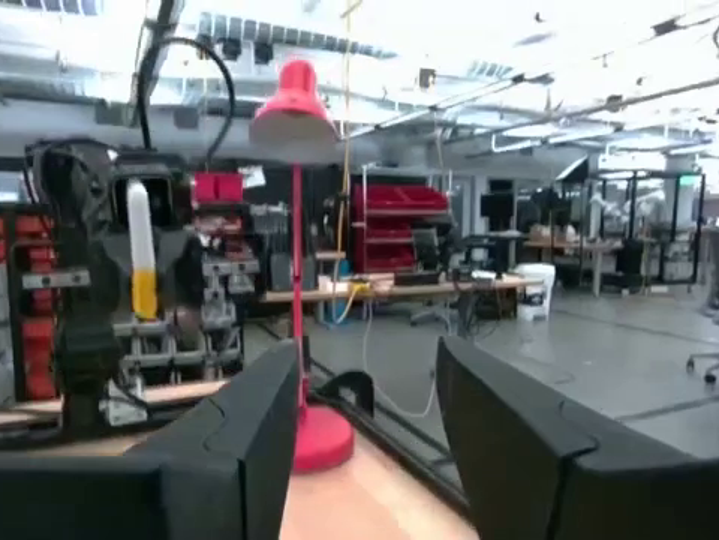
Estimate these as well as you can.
Measured from the camera, the spot at (253, 53) sits behind the spot at (616, 384) by 4.1 feet.
The spot at (571, 387) and the spot at (490, 414) differ in depth, and the closer of them is the spot at (490, 414).
When the spot at (438, 315) and the spot at (270, 335) are compared by camera distance, the farther is the spot at (438, 315).
The distance from the camera to the spot at (522, 323) is 15.9 feet.
The actual distance between the spot at (571, 387) and the spot at (522, 323) is close to 5.6 feet.
